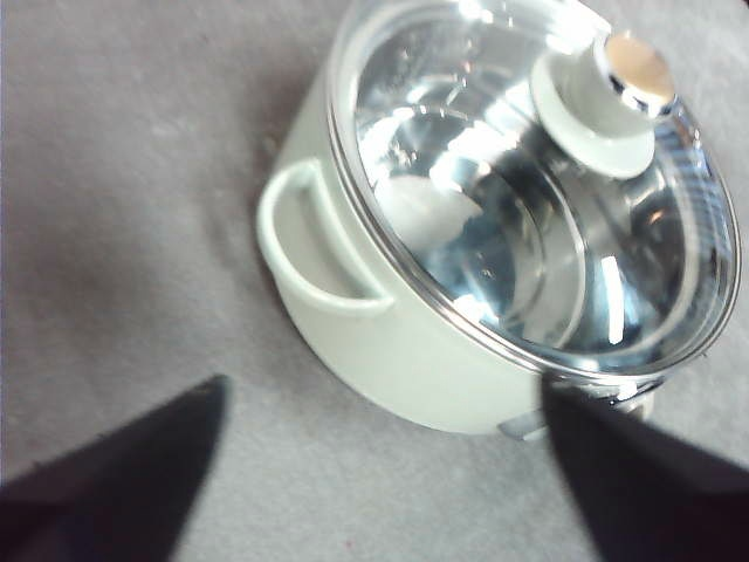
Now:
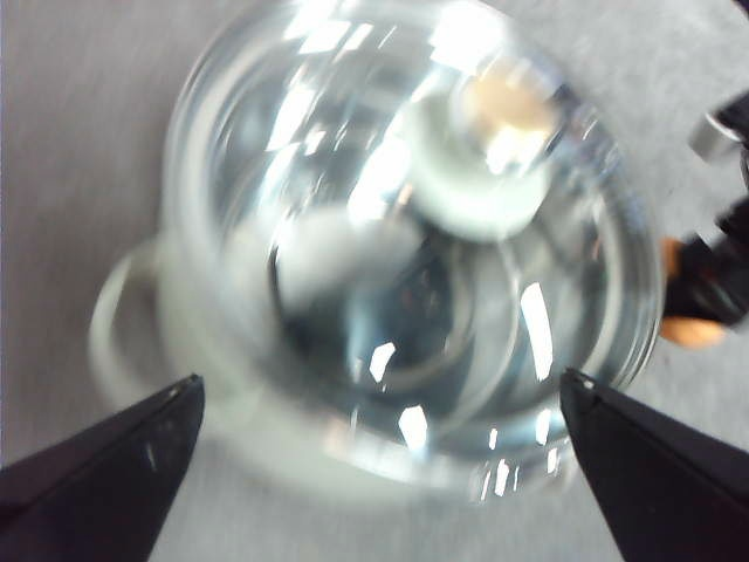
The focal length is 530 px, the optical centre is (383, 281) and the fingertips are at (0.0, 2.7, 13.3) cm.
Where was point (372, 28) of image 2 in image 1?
[503, 9]
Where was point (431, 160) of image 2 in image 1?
[556, 109]
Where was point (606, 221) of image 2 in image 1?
[682, 201]
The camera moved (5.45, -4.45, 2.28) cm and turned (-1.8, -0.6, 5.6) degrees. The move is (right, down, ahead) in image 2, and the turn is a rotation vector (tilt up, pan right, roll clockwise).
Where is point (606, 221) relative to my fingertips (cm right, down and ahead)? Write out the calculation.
Match in image 1: (682, 201)
Lens distortion: small
Corrected for the turn = (682, 201) rotated by (1.8, 0.6, -5.6) degrees = (681, 154)
Shift in x = 681 - 606 = 75 px
Pixels from centre = 681 - 383 = 298 px
Depth = (focal length × move right - pixels from centre × move ahead) / shift = (530 × 5.45 - 298 × 2.28) / 75 = (2888.5 - 679.44) / 75 = 2209.06 / 75 = 29.5 cm
Right of the camera = (x - centre x) × depth / focal length = (606 - 383) × 29.5 / 530 = 12.4 cm
Down from the camera = (y - centre y) × depth / focal length = (221 - 281) × 29.5 / 530 = -3.3 cm
Offset = (right, down, depth) - fingertips = (12.4, -3.3, 29.5) - (0.0, 2.7, 13.3) = (12.4, -6.0, 16.2) cm
Between the fingers? no
